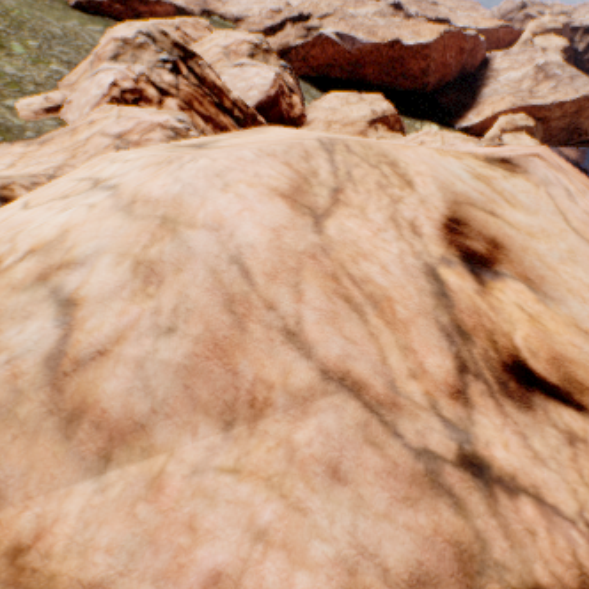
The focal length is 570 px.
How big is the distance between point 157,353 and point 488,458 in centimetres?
232

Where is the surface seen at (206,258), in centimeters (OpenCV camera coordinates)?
(-66, -27, 442)

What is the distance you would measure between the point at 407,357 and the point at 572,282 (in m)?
2.73

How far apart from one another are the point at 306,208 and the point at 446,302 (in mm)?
1495

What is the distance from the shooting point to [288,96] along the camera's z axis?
184 feet

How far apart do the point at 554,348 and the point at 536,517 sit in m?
2.00

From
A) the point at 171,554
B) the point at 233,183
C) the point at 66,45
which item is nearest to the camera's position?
the point at 171,554

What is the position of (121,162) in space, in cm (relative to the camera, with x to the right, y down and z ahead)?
(-206, -158, 706)

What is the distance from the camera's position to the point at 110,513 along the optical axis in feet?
10.8

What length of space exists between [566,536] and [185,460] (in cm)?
236

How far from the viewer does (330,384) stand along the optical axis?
150 inches

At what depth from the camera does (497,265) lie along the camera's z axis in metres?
5.58

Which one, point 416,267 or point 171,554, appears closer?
point 171,554

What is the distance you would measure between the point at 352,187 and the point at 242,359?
248 centimetres

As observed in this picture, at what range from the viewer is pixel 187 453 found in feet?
11.6

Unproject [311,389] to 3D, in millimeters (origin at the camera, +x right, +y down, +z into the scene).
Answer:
(122, 639, 3787)

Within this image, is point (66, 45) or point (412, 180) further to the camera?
point (66, 45)

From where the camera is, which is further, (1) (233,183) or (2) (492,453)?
(1) (233,183)

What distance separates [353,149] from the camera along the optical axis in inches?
243

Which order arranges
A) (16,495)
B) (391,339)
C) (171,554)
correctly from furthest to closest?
1. (391,339)
2. (16,495)
3. (171,554)

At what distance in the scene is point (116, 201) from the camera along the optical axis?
498cm

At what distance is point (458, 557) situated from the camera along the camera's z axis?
3.10 m

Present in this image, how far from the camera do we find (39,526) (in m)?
3.29
